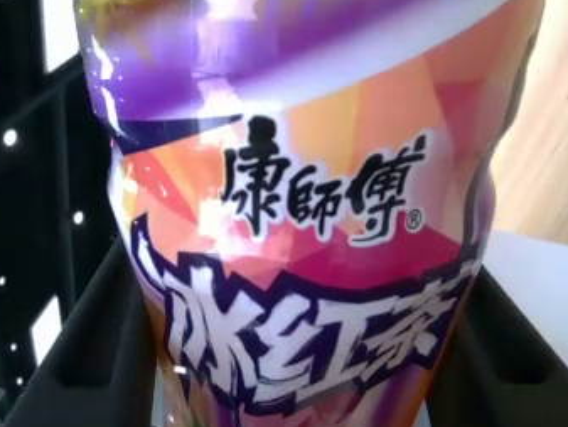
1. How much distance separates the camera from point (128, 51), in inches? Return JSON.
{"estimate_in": 2.5}
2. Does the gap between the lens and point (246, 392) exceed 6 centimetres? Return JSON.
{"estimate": true}
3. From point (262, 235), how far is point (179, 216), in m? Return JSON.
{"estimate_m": 0.011}
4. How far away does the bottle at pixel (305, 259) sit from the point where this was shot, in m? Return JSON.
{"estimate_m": 0.071}
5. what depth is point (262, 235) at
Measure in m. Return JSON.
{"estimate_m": 0.070}
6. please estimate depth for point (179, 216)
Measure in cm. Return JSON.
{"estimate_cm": 7.2}
